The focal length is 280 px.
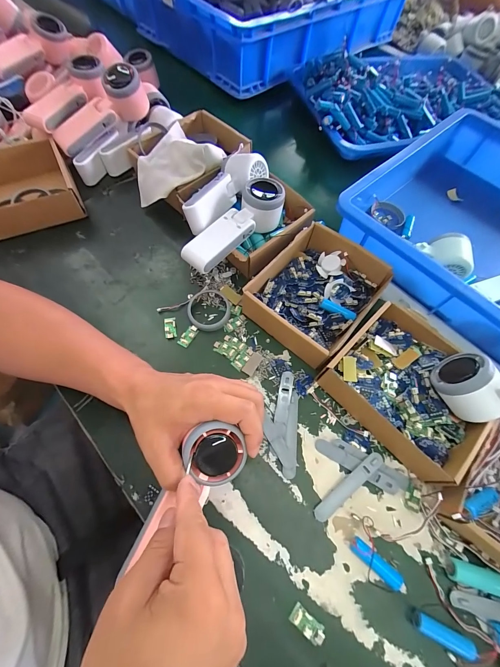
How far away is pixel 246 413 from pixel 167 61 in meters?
0.863

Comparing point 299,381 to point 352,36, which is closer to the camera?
point 299,381

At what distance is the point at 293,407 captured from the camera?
1.114 ft

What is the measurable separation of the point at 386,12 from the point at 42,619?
1.282m

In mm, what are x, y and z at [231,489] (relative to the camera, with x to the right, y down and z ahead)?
(-20, 166, 301)

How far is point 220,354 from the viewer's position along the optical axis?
1.211 feet

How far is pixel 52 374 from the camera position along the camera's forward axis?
30.5cm

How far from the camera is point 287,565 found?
0.899 ft

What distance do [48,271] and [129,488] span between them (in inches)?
12.91

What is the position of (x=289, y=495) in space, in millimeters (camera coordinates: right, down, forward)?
(43, 173, 302)

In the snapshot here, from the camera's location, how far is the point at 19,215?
40.2 centimetres

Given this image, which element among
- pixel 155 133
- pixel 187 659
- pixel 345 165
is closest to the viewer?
pixel 187 659

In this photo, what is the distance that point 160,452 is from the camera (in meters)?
0.247

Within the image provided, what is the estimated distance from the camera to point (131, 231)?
0.460 meters

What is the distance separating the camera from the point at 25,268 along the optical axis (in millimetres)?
408

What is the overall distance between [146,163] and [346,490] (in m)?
0.534

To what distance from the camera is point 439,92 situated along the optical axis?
616mm

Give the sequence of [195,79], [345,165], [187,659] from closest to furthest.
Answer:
1. [187,659]
2. [345,165]
3. [195,79]

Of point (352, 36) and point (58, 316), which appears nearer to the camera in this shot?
point (58, 316)

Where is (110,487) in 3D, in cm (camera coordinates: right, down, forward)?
(-20.6, 22.6, 41.5)

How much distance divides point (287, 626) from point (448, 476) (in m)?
0.203

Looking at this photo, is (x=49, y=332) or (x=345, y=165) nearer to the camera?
(x=49, y=332)

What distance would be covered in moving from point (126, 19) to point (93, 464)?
1017mm
